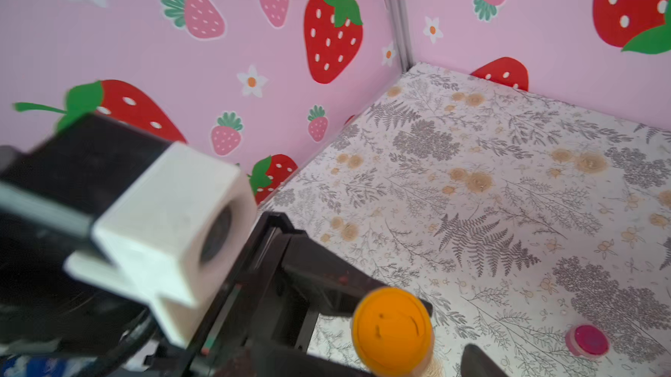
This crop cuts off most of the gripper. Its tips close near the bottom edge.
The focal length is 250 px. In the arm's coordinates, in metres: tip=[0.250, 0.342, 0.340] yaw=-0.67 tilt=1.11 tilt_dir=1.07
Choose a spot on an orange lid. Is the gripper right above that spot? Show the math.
Orange lid: at (392, 335)
Going straight down, the gripper lands at: (360, 363)
Offset right in the image ≈ 0.014 m
Offset up in the image ≈ 0.008 m
Image right, in the arm's axes = (cos(yaw), sin(yaw)) = (cos(-0.67), sin(-0.67)) = (0.784, -0.621)
Image up, in the arm's axes = (-sin(yaw), cos(yaw)) = (0.621, 0.784)
Move = offset right · image right + offset up · image up = 0.014 · (0.784, -0.621) + 0.008 · (0.621, 0.784) = (0.016, -0.002) m
Target = tip + move = (0.250, 0.342) + (0.016, -0.002) = (0.266, 0.340) m
Distance to move = √(0.016² + (-0.002)²) = 0.016 m
Lined up (within 0.02 m)? 0.016 < 0.02, so yes
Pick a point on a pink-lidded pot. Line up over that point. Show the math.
Pink-lidded pot: at (589, 341)
Going straight down, the gripper lands at: (360, 363)
Offset right in the image ≈ 0.185 m
Offset up in the image ≈ 0.048 m
Image right, in the arm's axes = (cos(yaw), sin(yaw)) = (cos(-0.67), sin(-0.67)) = (0.784, -0.621)
Image up, in the arm's axes = (-sin(yaw), cos(yaw)) = (0.621, 0.784)
Move = offset right · image right + offset up · image up = 0.185 · (0.784, -0.621) + 0.048 · (0.621, 0.784) = (0.175, -0.077) m
Target = tip + move = (0.250, 0.342) + (0.175, -0.077) = (0.425, 0.265) m
Distance to move = √(0.175² + (-0.077)²) = 0.191 m
Already lined up (within 0.02 m)? 0.191 ≥ 0.02, so no
